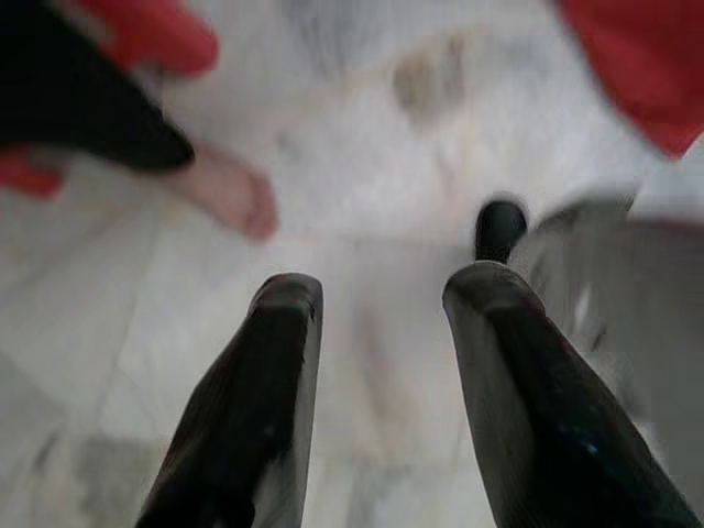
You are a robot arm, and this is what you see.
I need to know if the point at (79, 440) is closer than 160 centimetres to the camera. Return JSON. Answer: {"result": true}
What's the distance between the point at (418, 135) and the point at (79, 440)? Report lengths in centimeters. No need to be exact. Return JSON. Answer: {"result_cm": 65}
What's the 3D distance the point at (497, 19) to the point at (384, 240)? Report lengths in centimeters. No need to be exact. Return JSON. Answer: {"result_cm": 33}
If you stretched a string from the point at (428, 476) straight to the point at (607, 123), how long would it be? Report lengths in centimeters. No need to be exact. Return JSON. Answer: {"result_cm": 54}
